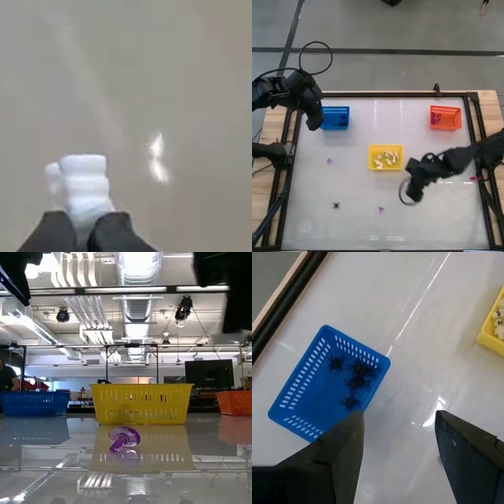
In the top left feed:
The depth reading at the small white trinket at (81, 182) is 11.1 cm.
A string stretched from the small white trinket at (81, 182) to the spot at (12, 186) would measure 11.5 cm.
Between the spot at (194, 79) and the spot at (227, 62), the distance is 1.3 cm.
